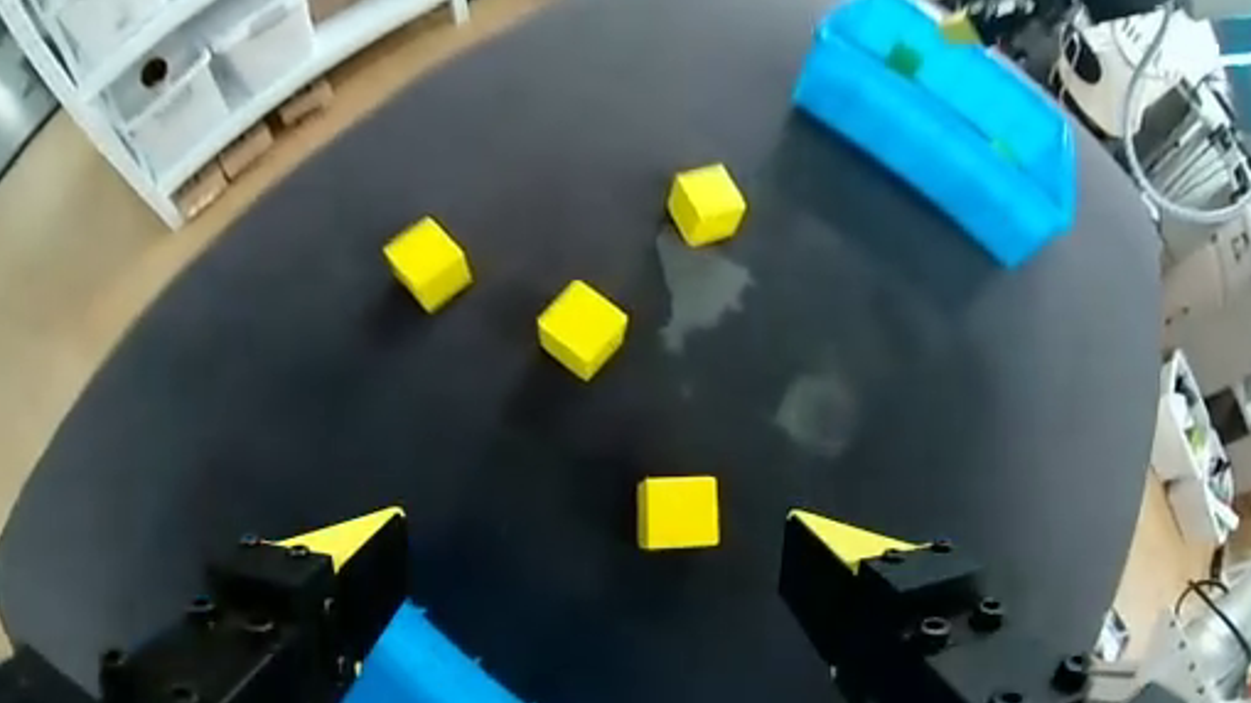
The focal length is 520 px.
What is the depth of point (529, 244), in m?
0.285
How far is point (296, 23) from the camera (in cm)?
100.3
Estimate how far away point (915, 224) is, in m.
0.312
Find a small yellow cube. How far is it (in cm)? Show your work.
Position in the image: (426, 256)
Edge pixels: (403, 284), (453, 244)
Apparent size = √((453 − 403)² + (284 − 244)²) = 64 px
Actual size ≈ 3.2 cm
Depth = focal length × actual size ÷ apparent size = 520 × 3.2 ÷ 64 = 26.0 cm
